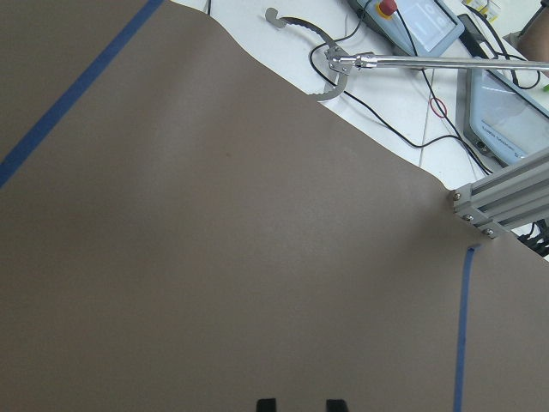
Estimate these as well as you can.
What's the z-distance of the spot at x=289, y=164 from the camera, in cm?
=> Approx. 36.0cm.
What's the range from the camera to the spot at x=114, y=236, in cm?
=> Approx. 26.5cm.
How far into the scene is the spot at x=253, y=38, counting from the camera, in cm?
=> Approx. 55.5cm.
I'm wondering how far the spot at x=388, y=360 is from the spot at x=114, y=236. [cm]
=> Approx. 23.6cm.
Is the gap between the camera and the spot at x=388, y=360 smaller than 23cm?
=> No.
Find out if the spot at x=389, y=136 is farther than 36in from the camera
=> No.
